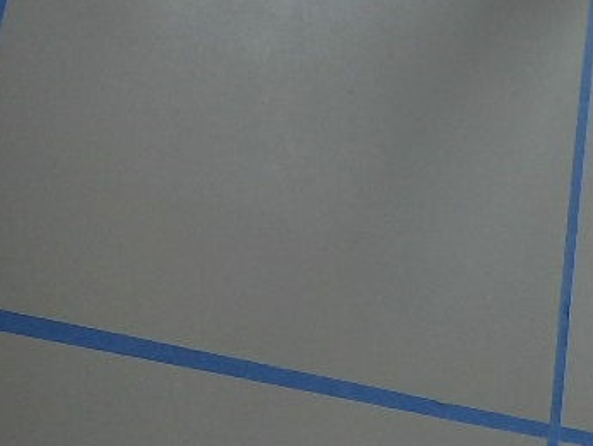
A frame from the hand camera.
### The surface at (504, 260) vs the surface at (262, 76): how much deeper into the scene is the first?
roughly 2.9 inches

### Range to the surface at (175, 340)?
roughly 15.9 inches

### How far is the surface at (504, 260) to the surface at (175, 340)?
roughly 9.3 inches

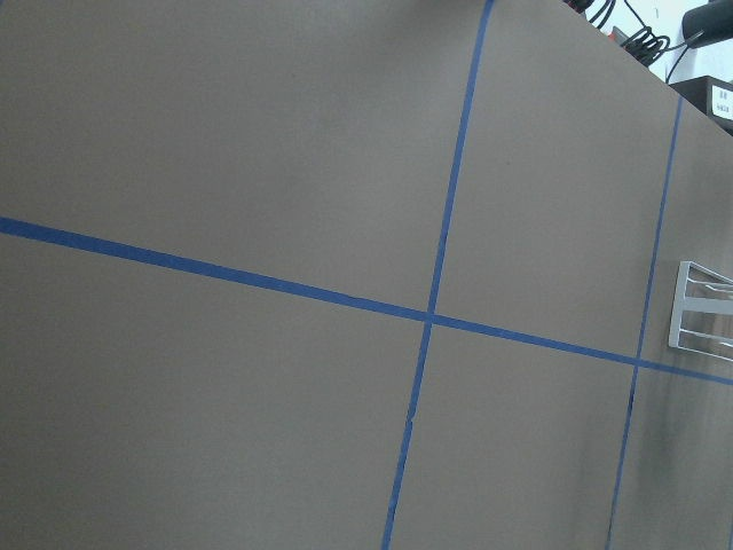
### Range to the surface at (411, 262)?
roughly 20.5 inches

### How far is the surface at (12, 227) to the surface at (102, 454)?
roughly 6.5 inches

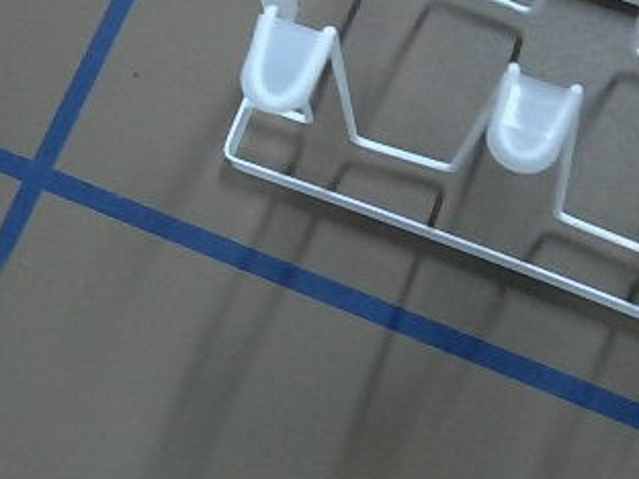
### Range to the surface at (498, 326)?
roughly 14.9 inches

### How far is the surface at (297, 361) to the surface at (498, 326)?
roughly 3.2 inches

